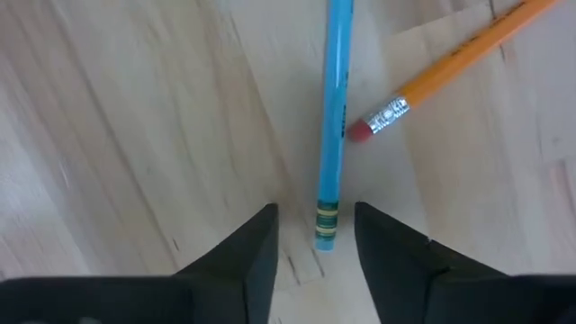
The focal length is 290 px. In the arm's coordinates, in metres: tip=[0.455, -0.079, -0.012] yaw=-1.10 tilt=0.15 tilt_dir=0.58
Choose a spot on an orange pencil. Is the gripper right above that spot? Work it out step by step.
Orange pencil: at (423, 86)
Where the gripper would land: (317, 212)
Gap right in the image ≈ 0.033 m
Gap up in the image ≈ 0.045 m
Image right, in the arm's axes = (cos(yaw), sin(yaw)) = (cos(-1.10), sin(-1.10)) = (0.454, -0.891)
Image up, in the arm's axes = (-sin(yaw), cos(yaw)) = (0.891, 0.454)
Move = gap right × image right + gap up × image up = 0.033 × (0.454, -0.891) + 0.045 × (0.891, 0.454) = (0.055, -0.009) m
New position = tip + move = (0.455, -0.079) + (0.055, -0.009) = (0.510, -0.088) m
Length of the move = √(0.055² + (-0.009)²) = 0.056 m
Lined up (within 0.02 m)? 0.056 ≥ 0.02, so no
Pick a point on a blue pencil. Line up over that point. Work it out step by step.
Blue pencil: at (338, 23)
Where the gripper would land: (317, 212)
Gap right in the image ≈ 0.006 m
Gap up in the image ≈ 0.064 m
Image right, in the arm's axes = (cos(yaw), sin(yaw)) = (cos(-1.10), sin(-1.10)) = (0.454, -0.891)
Image up, in the arm's axes = (-sin(yaw), cos(yaw)) = (0.891, 0.454)
Move = gap right × image right + gap up × image up = 0.006 × (0.454, -0.891) + 0.064 × (0.891, 0.454) = (0.060, 0.024) m
New position = tip + move = (0.455, -0.079) + (0.060, 0.024) = (0.515, -0.055) m
Length of the move = √(0.060² + 0.024²) = 0.065 m
Lined up to begin with (within 0.02 m)? 0.065 ≥ 0.02, so no
